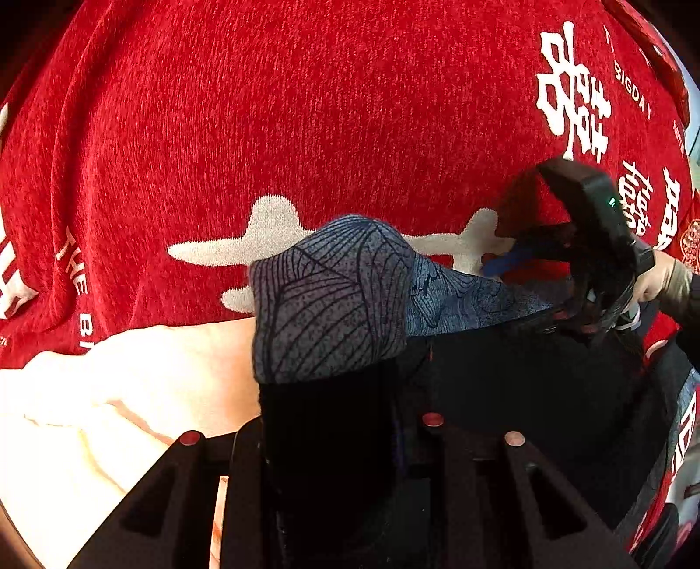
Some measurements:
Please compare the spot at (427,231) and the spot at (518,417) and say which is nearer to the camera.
The spot at (518,417)
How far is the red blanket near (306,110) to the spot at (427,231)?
Approx. 140 millimeters
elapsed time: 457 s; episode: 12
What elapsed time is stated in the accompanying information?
The stated elapsed time is 457 s.
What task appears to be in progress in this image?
A piece of patterned fabric appears to be being handled or folded with grippers.
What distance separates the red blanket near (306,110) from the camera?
Approx. 144 millimeters
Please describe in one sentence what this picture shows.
A wide-angle view shows a dark gripper holding a folded grey-blue patterned cloth in front of a red textile with pale Chinese characters and lettering, while a second black device is held by a hand at the right.
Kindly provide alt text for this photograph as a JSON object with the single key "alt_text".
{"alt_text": "Dark gripper holding grey-blue patterned fabric above a bed-like surface with a red textile bearing pale characters"}
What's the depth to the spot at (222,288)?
Approx. 215 millimeters
